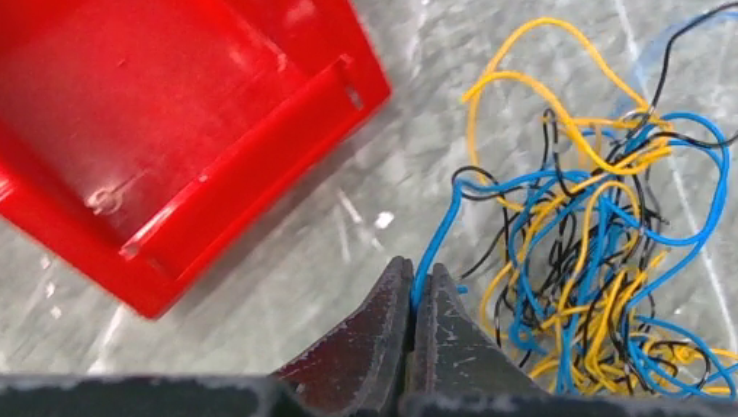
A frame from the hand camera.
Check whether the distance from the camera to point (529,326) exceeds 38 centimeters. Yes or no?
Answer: No.
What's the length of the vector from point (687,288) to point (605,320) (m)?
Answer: 0.052 meters.
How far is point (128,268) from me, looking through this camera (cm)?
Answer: 20.3 centimeters.
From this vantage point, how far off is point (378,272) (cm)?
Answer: 25.7 centimeters.
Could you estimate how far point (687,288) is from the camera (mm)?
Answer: 267 millimeters.
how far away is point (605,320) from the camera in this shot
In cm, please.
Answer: 24.8 centimeters.
